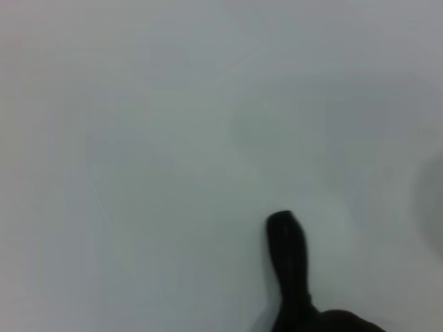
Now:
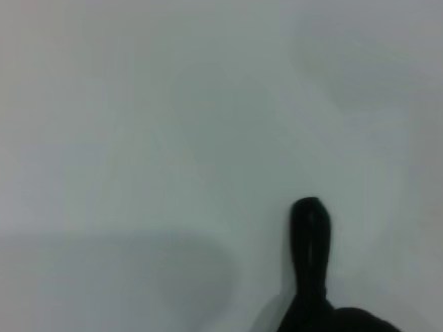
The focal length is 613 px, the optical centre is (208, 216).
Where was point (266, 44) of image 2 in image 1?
[135, 178]
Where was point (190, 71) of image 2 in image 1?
[49, 216]
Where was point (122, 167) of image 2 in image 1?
out of view
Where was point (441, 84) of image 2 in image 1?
[324, 202]
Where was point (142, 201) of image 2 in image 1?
out of view
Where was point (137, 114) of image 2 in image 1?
out of view
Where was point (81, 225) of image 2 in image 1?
out of view
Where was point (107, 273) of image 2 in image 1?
out of view
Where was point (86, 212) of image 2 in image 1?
out of view
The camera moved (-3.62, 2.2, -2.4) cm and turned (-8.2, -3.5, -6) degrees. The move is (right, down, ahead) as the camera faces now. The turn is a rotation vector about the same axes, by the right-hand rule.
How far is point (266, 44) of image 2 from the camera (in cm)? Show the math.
Same point in image 1: (135, 178)
Lens distortion: small
Corrected for the turn = (135, 178) rotated by (8.2, 3.5, 6) degrees = (181, 83)
Parallax in x = 181 - 266 = -85 px
Pixels from centre = 181 - 208 = -27 px
Depth = (focal length × move right - pixels from centre × move ahead) / parallax = (613 × (-3.62) - (-27) × (-2.4)) / (-85) = (-2219.06 - 64.8) / (-85) = -2283.86 / (-85) = 26.9 cm
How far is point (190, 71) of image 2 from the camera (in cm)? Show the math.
Same point in image 1: (49, 216)
Lens distortion: small
Corrected for the turn = (49, 216) rotated by (8.2, 3.5, 6) degrees = (92, 114)
Parallax in x = 92 - 190 = -98 px
Pixels from centre = 92 - 208 = -116 px
Depth = (focal length × move right - pixels from centre × move ahead) / parallax = (613 × (-3.62) - (-116) × (-2.4)) / (-98) = (-2219.06 - 278.4) / (-98) = -2497.46 / (-98) = 25.5 cm
